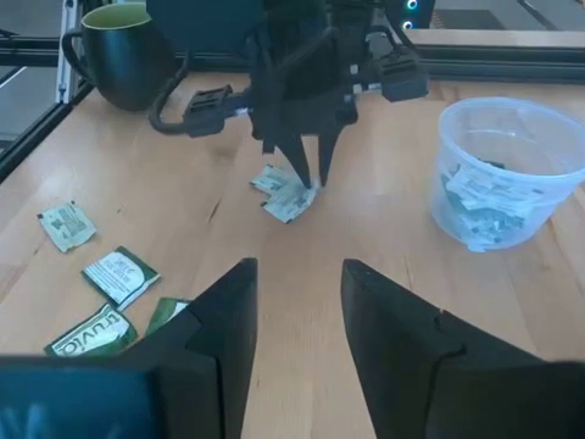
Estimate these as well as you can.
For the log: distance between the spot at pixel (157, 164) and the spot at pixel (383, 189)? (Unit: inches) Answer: 9.0
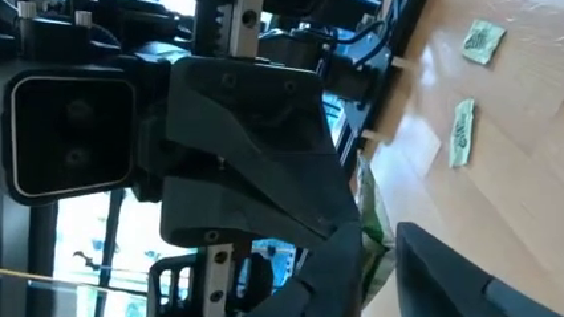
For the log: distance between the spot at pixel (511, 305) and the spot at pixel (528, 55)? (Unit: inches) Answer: 12.1
